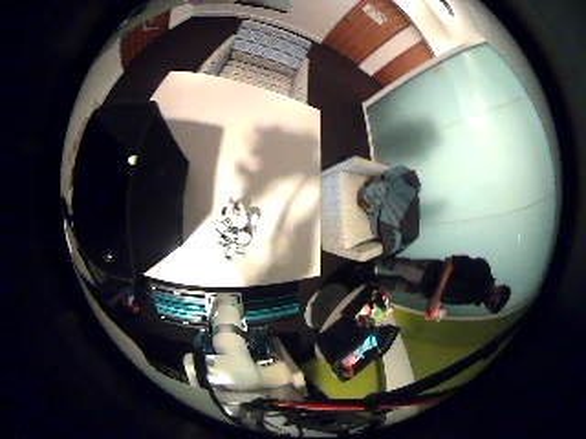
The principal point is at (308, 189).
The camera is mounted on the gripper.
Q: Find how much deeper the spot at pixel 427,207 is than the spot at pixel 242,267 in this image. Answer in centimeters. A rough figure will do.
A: Roughly 106 cm.
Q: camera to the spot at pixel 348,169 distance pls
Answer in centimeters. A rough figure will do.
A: Estimated at 113 cm.
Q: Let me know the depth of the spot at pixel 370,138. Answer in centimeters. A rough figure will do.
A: Somewhere near 234 cm.
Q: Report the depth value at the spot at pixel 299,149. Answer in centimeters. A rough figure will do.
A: Estimated at 58 cm.
